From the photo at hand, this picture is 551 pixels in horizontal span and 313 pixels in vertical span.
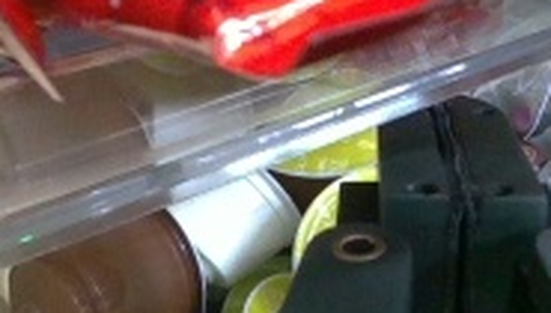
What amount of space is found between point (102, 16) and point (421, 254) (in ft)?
0.162

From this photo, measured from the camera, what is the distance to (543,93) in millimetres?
222

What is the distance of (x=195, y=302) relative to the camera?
7.30 inches

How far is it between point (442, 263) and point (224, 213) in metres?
0.113

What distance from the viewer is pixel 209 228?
18.6 cm

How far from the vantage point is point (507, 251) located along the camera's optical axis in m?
0.077

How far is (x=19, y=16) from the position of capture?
0.146ft

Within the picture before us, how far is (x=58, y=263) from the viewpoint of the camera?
17.5cm

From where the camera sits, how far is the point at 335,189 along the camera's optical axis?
179 millimetres

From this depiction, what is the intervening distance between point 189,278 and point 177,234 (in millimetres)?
13

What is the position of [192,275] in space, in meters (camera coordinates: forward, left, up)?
(0.184, 0.022, -0.033)

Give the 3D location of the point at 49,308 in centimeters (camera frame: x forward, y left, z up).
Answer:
(17.3, 5.5, -3.8)

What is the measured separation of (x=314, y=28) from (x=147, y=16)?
0.014 metres

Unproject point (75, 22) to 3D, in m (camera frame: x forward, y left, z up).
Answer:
(0.054, 0.015, 0.011)

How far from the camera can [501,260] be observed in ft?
0.253

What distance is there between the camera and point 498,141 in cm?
9.1
